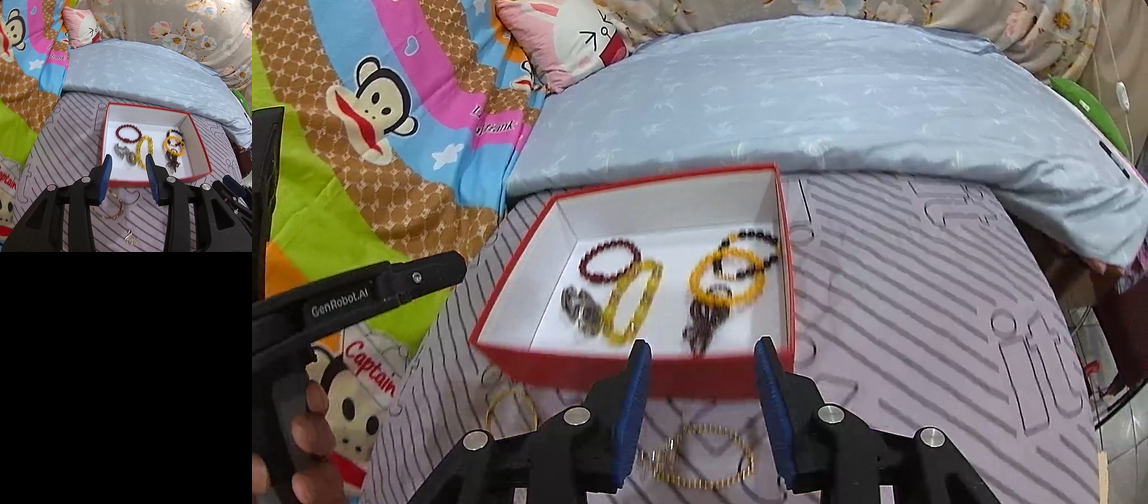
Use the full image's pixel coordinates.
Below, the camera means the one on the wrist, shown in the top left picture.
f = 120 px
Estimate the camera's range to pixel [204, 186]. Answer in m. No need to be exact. Roughly 0.06m.
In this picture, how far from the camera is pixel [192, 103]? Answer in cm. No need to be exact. Roughly 40cm.
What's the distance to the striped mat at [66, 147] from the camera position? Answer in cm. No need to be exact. Roughly 25cm.
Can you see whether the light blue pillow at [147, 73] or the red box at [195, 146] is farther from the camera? The light blue pillow.
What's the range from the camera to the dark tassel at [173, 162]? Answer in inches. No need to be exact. Roughly 10in.
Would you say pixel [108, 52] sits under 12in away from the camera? No.
